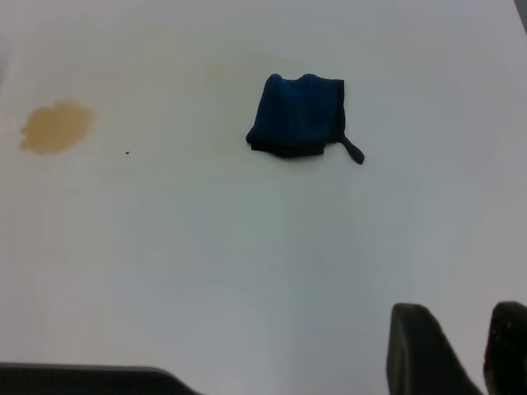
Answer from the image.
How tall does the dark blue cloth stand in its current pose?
19 mm.
